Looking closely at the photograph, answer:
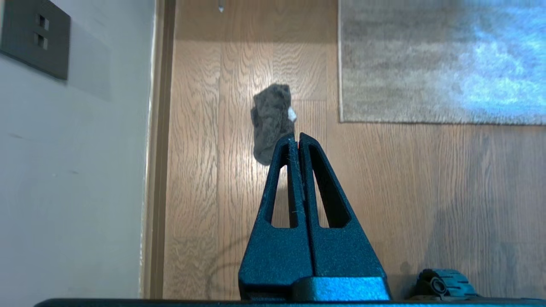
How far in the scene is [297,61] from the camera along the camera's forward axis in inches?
26.07

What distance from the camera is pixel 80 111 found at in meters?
0.377

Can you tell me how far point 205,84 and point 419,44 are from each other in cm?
51.2

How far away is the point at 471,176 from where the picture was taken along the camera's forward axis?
640 millimetres

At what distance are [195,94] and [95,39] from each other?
0.267 meters

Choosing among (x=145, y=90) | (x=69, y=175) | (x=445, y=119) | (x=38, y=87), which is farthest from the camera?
(x=445, y=119)

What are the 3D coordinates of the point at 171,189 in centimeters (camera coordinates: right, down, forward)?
(-22.9, 7.0, 64.3)

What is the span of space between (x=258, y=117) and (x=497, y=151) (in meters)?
0.559

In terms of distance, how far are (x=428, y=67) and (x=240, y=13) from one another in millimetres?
464

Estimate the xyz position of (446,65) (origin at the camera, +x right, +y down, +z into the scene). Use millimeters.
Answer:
(411, -219, 650)

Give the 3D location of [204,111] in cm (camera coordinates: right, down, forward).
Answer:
(-15.7, -11.1, 65.6)

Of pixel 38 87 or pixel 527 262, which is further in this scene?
pixel 527 262

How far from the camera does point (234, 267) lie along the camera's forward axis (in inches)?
24.77

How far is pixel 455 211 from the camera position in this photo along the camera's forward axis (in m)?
0.635

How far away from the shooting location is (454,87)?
64.6cm

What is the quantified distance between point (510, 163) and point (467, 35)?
1.040ft

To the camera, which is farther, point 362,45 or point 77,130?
point 362,45

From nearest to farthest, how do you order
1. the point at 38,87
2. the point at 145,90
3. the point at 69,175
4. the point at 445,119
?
the point at 38,87 → the point at 69,175 → the point at 145,90 → the point at 445,119

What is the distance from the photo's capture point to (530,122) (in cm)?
64.1

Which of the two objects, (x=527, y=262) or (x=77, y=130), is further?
(x=527, y=262)

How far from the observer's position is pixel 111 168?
0.455 meters

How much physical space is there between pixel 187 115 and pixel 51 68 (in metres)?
0.339

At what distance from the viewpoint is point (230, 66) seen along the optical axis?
66.3 cm
